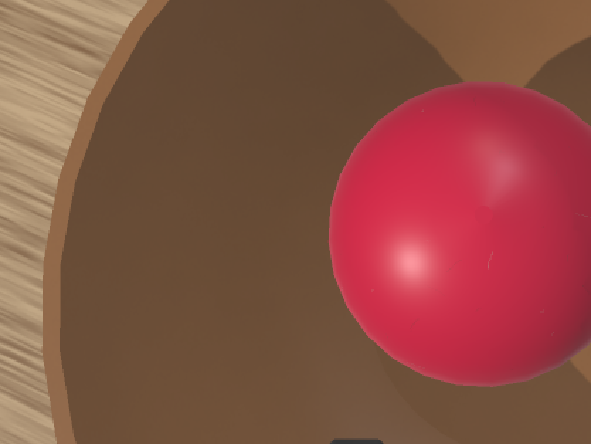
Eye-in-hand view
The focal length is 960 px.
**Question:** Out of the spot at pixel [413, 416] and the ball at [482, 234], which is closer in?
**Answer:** The ball at [482, 234]

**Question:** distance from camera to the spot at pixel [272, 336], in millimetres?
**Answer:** 204 millimetres

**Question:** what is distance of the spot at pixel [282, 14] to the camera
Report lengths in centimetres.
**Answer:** 18.8 centimetres

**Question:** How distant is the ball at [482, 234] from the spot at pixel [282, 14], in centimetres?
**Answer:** 6.6 centimetres

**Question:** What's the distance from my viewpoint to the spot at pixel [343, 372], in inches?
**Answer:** 8.2 inches

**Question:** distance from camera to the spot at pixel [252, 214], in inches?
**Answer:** 8.0 inches

